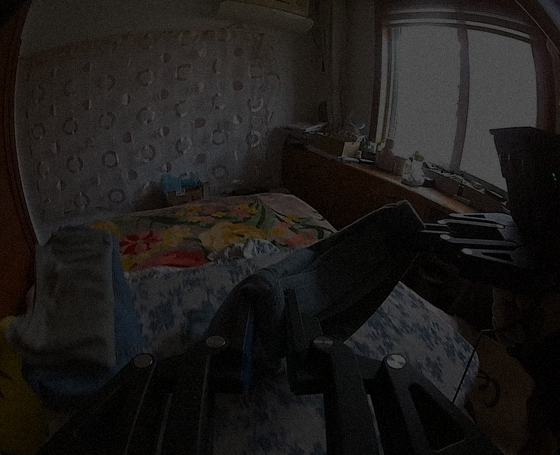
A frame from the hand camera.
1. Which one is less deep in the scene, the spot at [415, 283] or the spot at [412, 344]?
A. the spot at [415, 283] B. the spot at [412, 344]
B
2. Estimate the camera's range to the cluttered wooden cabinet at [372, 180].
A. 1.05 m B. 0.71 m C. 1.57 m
C
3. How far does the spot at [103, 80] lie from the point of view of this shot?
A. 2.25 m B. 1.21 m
B
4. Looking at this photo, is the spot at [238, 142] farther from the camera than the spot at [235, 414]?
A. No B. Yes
B
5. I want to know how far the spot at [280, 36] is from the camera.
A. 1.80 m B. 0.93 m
A
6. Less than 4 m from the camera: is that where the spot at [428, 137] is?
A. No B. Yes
B
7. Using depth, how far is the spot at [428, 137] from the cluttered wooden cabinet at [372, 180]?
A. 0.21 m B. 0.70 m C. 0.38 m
B
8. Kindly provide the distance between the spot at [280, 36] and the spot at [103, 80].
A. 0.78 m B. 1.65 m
B
